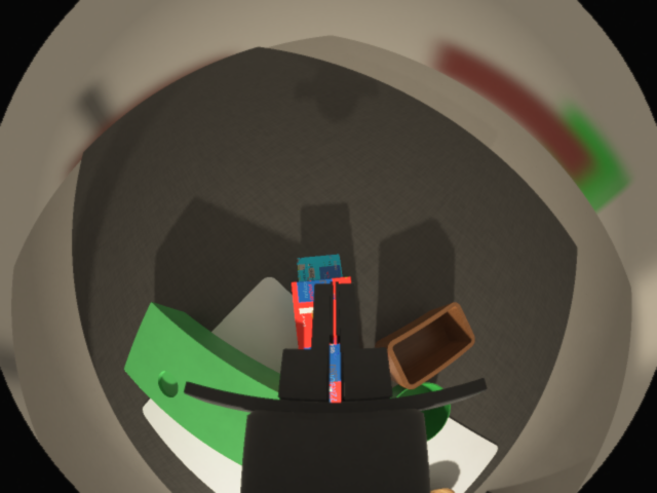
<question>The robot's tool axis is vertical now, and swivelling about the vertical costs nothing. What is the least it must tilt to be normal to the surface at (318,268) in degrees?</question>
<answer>0</answer>
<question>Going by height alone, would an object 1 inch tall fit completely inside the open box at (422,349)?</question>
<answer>Yes.</answer>
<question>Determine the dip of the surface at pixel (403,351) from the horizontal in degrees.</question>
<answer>0</answer>
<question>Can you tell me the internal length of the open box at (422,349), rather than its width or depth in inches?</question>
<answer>3</answer>
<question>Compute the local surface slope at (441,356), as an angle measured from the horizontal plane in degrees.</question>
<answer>89</answer>
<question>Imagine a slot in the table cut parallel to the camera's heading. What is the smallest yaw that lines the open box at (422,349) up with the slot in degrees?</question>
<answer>62</answer>
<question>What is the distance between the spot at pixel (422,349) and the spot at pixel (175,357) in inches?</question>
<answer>10</answer>
